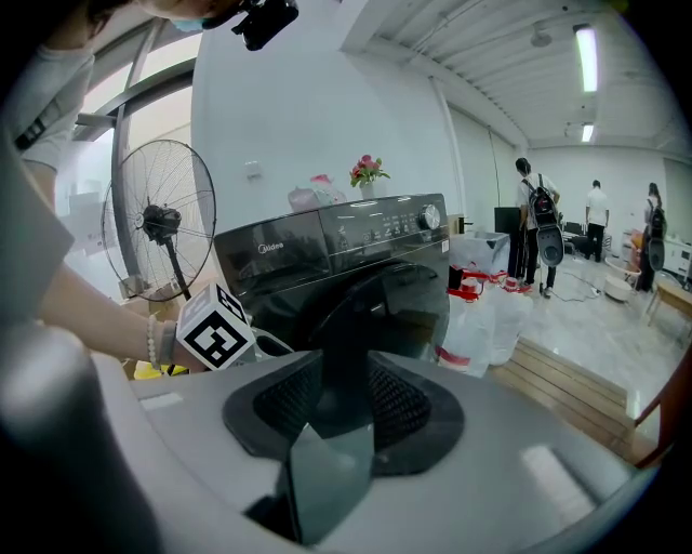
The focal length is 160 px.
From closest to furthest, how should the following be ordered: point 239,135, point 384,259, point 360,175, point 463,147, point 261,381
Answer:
point 261,381, point 384,259, point 360,175, point 239,135, point 463,147

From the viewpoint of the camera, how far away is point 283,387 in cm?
7.1

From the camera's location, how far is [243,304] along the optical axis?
28.5cm

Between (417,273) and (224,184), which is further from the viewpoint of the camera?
(224,184)

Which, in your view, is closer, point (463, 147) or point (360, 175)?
point (360, 175)

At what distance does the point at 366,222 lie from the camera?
1.069 feet

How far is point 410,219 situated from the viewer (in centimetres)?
36.7

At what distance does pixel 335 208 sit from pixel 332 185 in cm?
21.8

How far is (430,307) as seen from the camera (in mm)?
417

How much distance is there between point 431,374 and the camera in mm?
70

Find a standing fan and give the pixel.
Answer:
[163, 228]

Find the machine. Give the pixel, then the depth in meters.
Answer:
(357, 242), 0.328 meters

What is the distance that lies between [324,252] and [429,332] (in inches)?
15.20

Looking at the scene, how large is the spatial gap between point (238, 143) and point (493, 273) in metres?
2.07

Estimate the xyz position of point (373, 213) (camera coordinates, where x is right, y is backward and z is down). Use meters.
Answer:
(0.061, -0.329, -0.124)

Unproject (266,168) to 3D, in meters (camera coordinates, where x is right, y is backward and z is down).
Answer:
(-0.479, -0.844, -0.640)

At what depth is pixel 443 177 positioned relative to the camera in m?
1.34

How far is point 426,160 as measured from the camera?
1.22 m

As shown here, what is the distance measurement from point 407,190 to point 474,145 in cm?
188.3
